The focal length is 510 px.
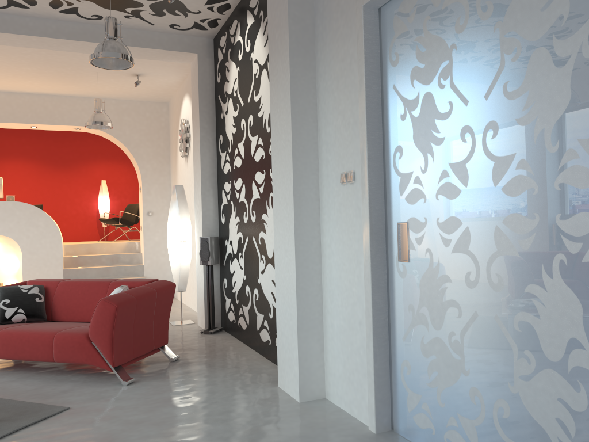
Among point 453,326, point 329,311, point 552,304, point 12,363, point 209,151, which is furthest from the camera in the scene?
point 209,151

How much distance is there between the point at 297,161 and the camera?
352cm

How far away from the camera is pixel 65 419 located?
3.29 m

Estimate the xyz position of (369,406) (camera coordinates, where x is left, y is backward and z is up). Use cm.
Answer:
(-44, -299, -109)

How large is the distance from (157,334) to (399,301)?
2.58 m

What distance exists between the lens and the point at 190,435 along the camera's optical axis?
9.77 feet

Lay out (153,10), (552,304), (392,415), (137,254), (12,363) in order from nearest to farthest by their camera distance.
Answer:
(552,304)
(392,415)
(12,363)
(153,10)
(137,254)

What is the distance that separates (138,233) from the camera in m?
11.8

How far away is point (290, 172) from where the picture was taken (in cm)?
353

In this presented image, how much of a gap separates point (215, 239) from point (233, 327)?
40.9 inches

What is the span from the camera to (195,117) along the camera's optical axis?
6.29 m

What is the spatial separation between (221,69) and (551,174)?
4.60 meters

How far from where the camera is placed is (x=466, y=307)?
2.38 m

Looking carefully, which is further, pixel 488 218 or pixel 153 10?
pixel 153 10

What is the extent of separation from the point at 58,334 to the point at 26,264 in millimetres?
4778

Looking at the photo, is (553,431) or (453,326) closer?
(553,431)

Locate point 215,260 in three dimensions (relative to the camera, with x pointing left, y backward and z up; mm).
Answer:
(919, -5927, -465)

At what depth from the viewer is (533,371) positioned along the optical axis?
203 cm

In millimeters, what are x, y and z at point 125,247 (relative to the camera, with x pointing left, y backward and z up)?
(3094, -9349, -480)

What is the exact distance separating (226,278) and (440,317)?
364 cm

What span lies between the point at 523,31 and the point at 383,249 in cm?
137

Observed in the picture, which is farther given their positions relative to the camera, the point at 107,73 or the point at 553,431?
the point at 107,73

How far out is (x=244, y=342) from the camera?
5286 millimetres
